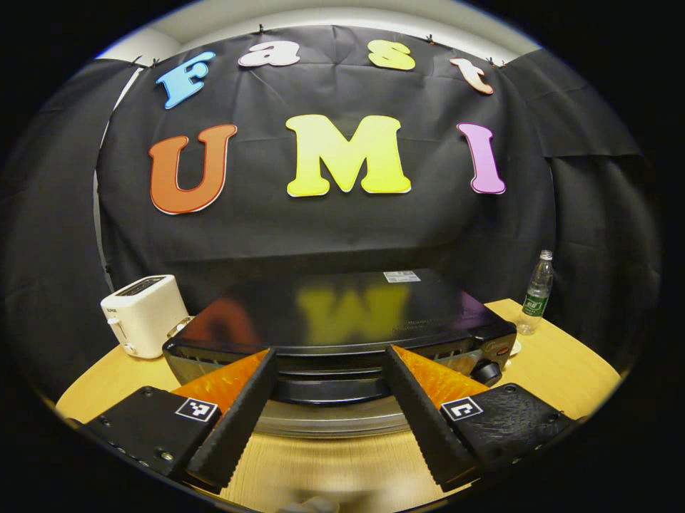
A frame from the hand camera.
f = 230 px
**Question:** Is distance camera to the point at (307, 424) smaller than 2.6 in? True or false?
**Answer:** false

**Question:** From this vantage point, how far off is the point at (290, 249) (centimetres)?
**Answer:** 55.5

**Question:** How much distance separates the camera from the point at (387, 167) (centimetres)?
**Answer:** 56.3

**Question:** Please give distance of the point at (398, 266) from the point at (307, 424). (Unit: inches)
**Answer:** 19.8

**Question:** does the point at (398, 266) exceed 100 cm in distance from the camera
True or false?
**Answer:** false

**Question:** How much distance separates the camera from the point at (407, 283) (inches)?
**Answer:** 11.4

